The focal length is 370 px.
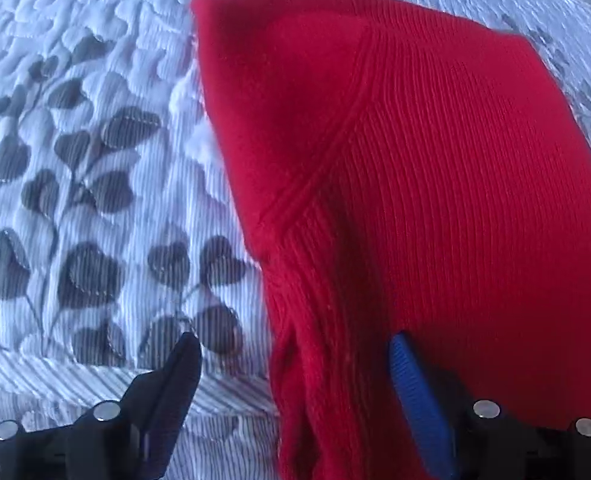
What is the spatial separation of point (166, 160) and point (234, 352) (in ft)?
0.293

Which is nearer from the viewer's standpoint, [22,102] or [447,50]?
[22,102]

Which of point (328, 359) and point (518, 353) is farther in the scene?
point (518, 353)

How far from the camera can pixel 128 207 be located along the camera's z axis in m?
0.147

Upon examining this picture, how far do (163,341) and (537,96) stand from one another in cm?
24.8

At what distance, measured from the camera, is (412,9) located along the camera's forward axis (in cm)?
19.6

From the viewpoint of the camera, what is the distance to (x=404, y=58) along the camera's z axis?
0.162 m

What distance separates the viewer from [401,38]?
6.65 inches

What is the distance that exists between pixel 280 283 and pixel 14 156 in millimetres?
140

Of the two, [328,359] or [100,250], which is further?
[100,250]

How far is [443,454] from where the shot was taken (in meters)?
0.068

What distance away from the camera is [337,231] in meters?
0.123

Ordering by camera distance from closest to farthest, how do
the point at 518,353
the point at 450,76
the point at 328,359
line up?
1. the point at 328,359
2. the point at 518,353
3. the point at 450,76

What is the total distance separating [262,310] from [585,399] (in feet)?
0.559

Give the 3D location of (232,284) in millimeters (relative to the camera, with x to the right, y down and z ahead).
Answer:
(-26, 18, 149)

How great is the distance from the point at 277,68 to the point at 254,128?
0.035m

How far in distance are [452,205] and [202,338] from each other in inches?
4.42

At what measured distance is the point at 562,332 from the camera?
5.52 inches

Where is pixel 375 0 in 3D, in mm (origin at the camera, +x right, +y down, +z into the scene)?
(49, -146, 190)

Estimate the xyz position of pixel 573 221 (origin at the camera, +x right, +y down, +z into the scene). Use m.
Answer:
(0.146, -0.010, 0.155)

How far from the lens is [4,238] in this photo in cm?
12.4

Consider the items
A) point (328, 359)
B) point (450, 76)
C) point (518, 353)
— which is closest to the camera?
point (328, 359)

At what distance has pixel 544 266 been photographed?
14.5 centimetres
